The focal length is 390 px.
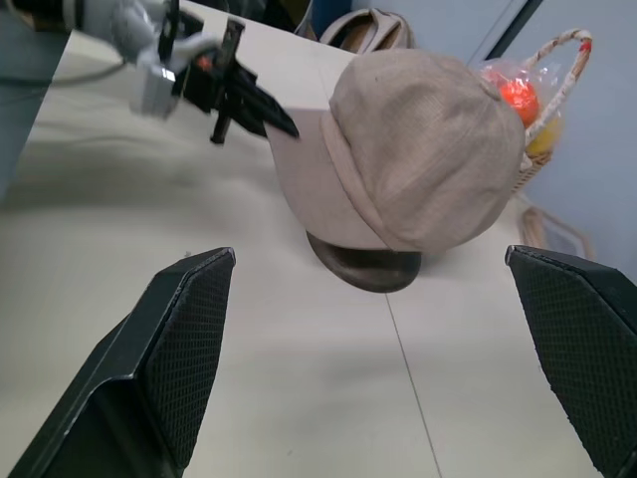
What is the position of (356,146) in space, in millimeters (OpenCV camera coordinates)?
(41, -87, 375)

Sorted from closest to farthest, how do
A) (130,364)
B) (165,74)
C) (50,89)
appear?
(130,364) → (165,74) → (50,89)

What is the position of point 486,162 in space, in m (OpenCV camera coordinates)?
(0.151, -0.066, 0.342)

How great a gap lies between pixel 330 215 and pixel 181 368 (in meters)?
0.317

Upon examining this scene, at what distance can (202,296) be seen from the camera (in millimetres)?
79

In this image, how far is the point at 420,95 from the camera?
0.332 meters

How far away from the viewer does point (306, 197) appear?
0.377m

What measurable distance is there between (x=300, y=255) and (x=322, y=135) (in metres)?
0.135

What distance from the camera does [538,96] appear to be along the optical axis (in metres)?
0.570

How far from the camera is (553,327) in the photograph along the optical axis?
8.4cm

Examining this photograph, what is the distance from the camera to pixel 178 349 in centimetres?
6.8

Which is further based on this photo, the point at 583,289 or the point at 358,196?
the point at 358,196

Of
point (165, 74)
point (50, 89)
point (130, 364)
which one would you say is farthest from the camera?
point (50, 89)

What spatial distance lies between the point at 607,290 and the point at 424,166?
10.93 inches

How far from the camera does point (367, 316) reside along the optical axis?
0.435 metres

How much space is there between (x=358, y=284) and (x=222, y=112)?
234 millimetres

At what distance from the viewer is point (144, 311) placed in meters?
0.068

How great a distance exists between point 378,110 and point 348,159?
2.37 inches

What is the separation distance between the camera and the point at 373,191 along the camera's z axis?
0.368 meters

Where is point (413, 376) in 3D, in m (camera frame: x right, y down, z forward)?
(0.103, 0.143, 0.404)

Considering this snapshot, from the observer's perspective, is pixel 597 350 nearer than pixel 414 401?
Yes

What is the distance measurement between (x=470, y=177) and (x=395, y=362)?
201 millimetres
